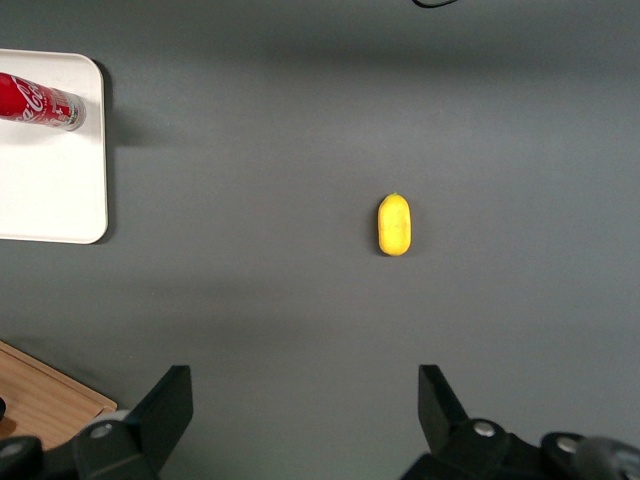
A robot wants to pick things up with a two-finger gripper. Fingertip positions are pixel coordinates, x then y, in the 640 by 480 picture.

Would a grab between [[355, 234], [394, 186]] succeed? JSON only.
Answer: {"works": false, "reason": "slips"}

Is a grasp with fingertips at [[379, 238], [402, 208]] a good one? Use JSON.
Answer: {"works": false, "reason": "too_narrow"}

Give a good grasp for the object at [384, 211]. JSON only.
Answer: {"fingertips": [[370, 224], [414, 223]]}

